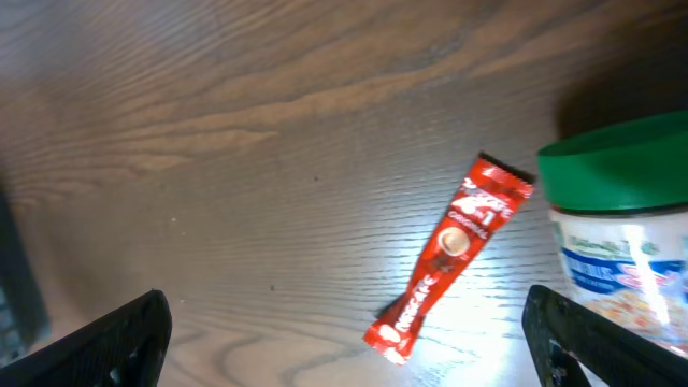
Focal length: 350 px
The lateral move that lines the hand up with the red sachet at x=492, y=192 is 8.5 centimeters right.
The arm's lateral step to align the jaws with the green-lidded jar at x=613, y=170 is 9.5 centimeters right.
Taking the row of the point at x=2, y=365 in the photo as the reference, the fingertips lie above it.
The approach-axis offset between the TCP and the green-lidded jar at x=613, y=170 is 4.2 centimeters.
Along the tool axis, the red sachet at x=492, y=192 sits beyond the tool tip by 10.7 centimeters.
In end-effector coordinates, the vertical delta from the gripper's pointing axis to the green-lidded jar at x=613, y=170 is 2.8 centimeters up.
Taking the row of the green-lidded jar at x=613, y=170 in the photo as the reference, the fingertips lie below it.
